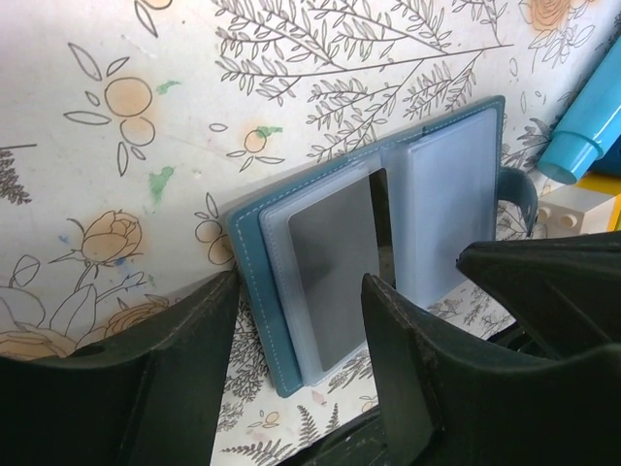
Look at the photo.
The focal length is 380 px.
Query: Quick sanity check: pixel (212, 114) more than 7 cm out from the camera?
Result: yes
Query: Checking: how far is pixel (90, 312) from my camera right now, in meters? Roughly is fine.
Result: Pixel (90, 312) sits about 0.13 m away.
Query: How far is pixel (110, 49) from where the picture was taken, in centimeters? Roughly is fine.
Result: Around 10 cm.
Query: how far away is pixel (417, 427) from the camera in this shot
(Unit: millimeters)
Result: It's roughly 80 mm from the lens.
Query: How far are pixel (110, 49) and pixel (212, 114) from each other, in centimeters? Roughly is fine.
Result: I'd say 3 cm.
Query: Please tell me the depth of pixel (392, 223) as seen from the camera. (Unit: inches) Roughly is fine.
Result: 7 in.
